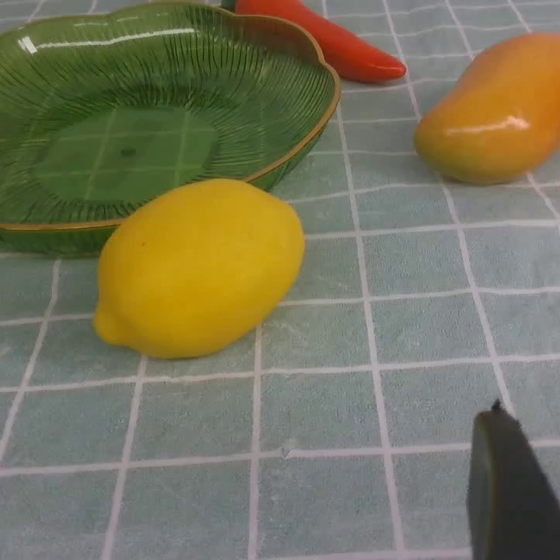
In the real world, how wide is the lemon? Answer in meters.
0.077 metres.

What depth would a depth sensor at the camera report for the lemon? Answer in meters.
0.253 metres.

